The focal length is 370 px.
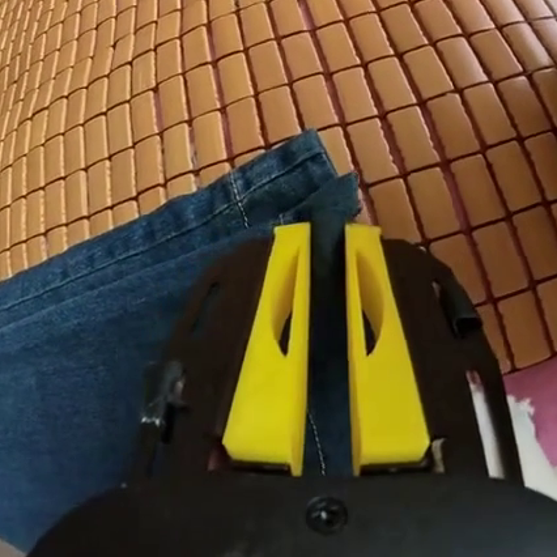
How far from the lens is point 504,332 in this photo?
0.164 m

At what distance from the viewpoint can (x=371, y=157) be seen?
18.9 cm

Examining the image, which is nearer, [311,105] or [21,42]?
[311,105]

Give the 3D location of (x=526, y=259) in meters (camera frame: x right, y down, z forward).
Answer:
(0.126, -0.007, 0.161)

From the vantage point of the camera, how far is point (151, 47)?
24.2cm

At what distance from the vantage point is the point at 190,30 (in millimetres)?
233

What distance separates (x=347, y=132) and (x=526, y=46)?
12.8cm

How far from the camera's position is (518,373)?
0.530ft

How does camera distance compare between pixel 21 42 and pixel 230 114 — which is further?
pixel 21 42

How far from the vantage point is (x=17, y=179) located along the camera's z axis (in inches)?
10.76

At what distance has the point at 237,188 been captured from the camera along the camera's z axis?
0.204 meters

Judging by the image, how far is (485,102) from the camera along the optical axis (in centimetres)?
16.8

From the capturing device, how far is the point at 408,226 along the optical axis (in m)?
0.181

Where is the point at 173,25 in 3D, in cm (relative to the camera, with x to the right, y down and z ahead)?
(-8.8, -19.1, 23.9)

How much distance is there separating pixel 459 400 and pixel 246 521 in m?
0.045

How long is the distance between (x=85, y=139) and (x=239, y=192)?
0.482ft

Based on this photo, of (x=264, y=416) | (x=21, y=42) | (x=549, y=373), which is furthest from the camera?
(x=21, y=42)

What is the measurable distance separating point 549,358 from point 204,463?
179 mm

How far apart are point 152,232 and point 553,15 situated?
0.297 metres

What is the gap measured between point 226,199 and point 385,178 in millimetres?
89

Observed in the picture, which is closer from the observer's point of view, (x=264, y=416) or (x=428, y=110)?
(x=264, y=416)

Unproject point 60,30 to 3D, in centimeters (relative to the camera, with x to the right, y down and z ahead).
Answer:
(-23.3, -23.9, 28.9)

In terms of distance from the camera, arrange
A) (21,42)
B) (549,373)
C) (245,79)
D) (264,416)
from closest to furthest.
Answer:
(264,416) < (549,373) < (245,79) < (21,42)
